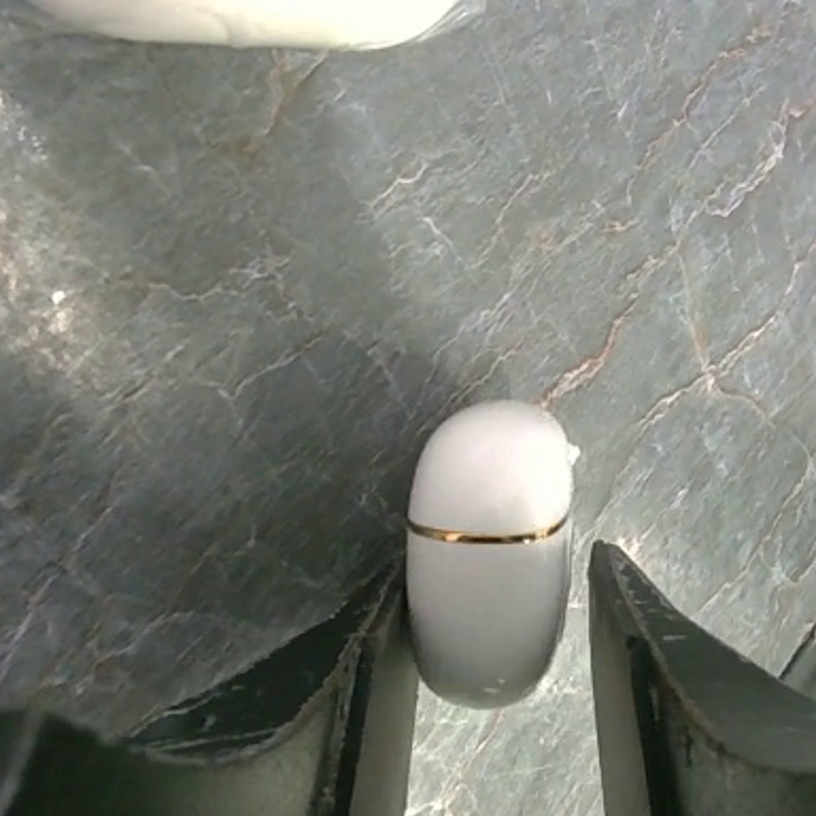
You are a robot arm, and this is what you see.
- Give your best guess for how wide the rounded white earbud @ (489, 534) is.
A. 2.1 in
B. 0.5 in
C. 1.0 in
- C.
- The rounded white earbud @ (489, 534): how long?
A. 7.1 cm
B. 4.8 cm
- B.
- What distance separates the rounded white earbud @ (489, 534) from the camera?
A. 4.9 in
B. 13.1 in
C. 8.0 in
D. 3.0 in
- A.
